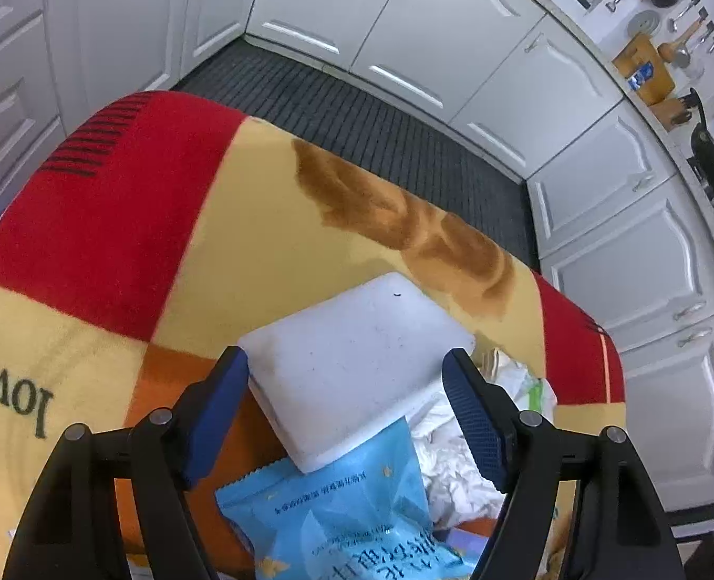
1. Distance of pixel (572, 92) from the lens? (in centimetres) Format: JSON
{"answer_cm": 85.1}
2. Tell me if pixel (221, 23) is farther away than pixel (115, 155). Format: JSON
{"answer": true}
3. how far away is the foam block at (349, 355) from the camera in this shot
(in centimetres) Format: JSON
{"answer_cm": 12.8}
